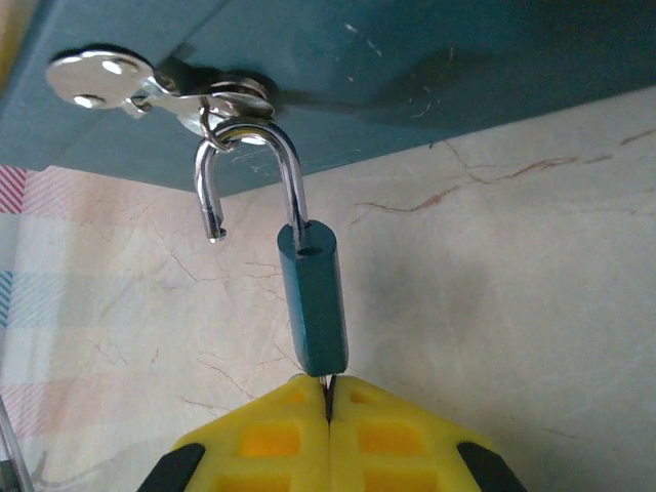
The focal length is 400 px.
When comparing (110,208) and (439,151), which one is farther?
(110,208)

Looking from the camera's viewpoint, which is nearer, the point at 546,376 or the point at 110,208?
the point at 546,376

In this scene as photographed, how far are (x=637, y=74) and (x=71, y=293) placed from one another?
0.37 metres

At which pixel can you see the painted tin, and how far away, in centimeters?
(410, 62), 6.2 centimeters

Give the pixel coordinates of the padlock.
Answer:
[316,302]

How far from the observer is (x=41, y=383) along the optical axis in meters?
0.37

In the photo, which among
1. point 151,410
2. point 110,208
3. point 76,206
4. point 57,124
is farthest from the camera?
point 76,206

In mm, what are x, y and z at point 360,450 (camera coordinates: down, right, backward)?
(33, 6, -64)

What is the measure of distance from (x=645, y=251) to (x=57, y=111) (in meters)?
0.11

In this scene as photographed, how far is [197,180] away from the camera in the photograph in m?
0.08

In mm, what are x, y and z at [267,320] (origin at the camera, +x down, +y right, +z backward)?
(24, -18, -132)

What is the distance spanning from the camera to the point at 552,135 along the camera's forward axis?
0.07m

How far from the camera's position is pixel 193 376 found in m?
0.16

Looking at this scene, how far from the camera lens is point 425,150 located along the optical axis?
95mm

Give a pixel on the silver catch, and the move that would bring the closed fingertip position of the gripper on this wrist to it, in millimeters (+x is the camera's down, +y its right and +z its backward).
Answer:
[220,103], offset (-59, -19, 25)

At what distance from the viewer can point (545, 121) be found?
7.6 centimetres

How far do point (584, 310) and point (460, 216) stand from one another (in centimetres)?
3.0

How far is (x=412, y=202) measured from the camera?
0.315 ft

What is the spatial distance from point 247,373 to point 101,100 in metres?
0.10

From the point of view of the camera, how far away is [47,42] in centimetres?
5.7

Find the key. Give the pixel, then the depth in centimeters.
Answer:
(327, 382), 8.6 centimeters
